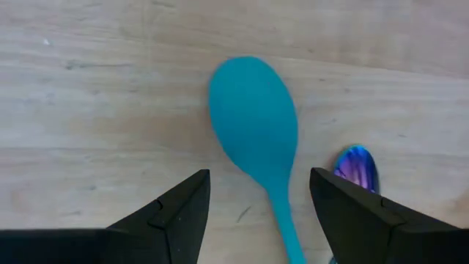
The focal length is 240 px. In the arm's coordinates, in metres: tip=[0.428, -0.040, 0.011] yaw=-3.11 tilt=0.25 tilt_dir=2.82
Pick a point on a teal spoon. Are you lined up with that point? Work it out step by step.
Teal spoon: at (254, 132)
Where the gripper would land: (252, 166)
Gap right in the picture: about 0.001 m
Gap up in the picture: about 0.018 m
Picture right, in the arm's axes = (cos(yaw), sin(yaw)) = (cos(-3.11), sin(-3.11)) = (-1.000, -0.032)
Picture up, in the arm's axes = (-sin(yaw), cos(yaw)) = (0.032, -1.000)
Move = gap right * picture right + gap up * picture up = 0.001 * (-1.000, -0.032) + 0.018 * (0.032, -1.000) = (0.000, -0.018) m
New position = tip + move = (0.428, -0.040) + (0.000, -0.018) = (0.428, -0.058) m
Distance to move = sqrt(0.000^2 + (-0.018)^2) = 0.018 m
Lined up (within 0.02 m)? 0.018 < 0.02, so yes
